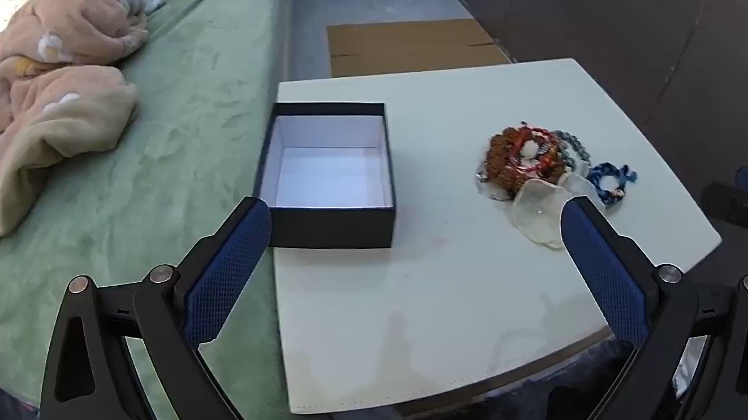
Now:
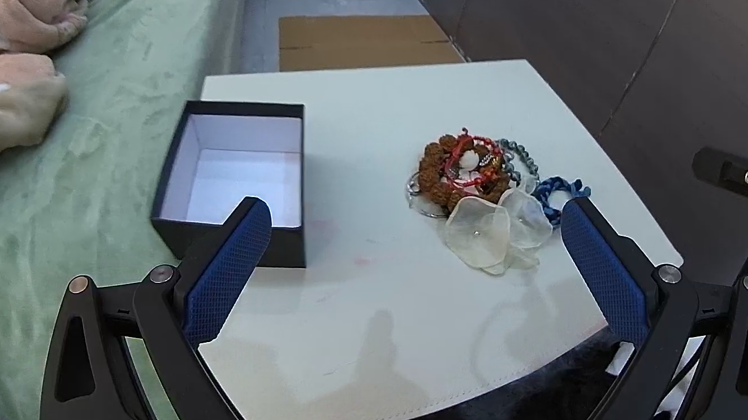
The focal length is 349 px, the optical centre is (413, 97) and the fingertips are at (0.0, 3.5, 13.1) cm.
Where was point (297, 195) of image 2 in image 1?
[382, 183]
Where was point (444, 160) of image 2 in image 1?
[508, 150]
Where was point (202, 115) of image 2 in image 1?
[287, 116]
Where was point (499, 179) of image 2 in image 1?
[556, 165]
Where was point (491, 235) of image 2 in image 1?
[552, 213]
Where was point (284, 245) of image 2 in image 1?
[376, 224]
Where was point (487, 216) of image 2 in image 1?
[548, 196]
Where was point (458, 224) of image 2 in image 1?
[523, 205]
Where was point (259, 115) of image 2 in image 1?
[342, 114]
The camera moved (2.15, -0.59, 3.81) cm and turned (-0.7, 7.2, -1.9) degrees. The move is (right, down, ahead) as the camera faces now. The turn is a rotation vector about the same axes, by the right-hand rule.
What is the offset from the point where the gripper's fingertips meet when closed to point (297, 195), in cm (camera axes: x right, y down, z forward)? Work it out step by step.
Match in image 1: (382, 183)
Lens distortion: too large to triangulate
Depth ≈ 26.4 cm
Right of the camera ≈ -9.5 cm
Down from the camera ≈ 8.0 cm
Offset = (right, down, depth) − fingertips = (-9.5, 8.0, 26.4) − (0.0, 3.5, 13.1) = (-9.5, 4.5, 13.3) cm
Would the fingertips close on that exact spot? no
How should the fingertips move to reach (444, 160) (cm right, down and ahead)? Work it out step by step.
Match in image 1: (508, 150)
Lens distortion: too large to triangulate
Depth ≈ 30.3 cm
Right of the camera = (x − centre x) × depth / focal length = (444 − 413) × 30.3 / 349 = 2.7 cm
Down from the camera = (y − centre y) × depth / focal length = (160 − 97) × 30.3 / 349 = 5.5 cm
Offset = (right, down, depth) − fingertips = (2.7, 5.5, 30.3) − (0.0, 3.5, 13.1) = (2.7, 2.0, 17.2) cm
Would the fingertips close on that exact spot? no
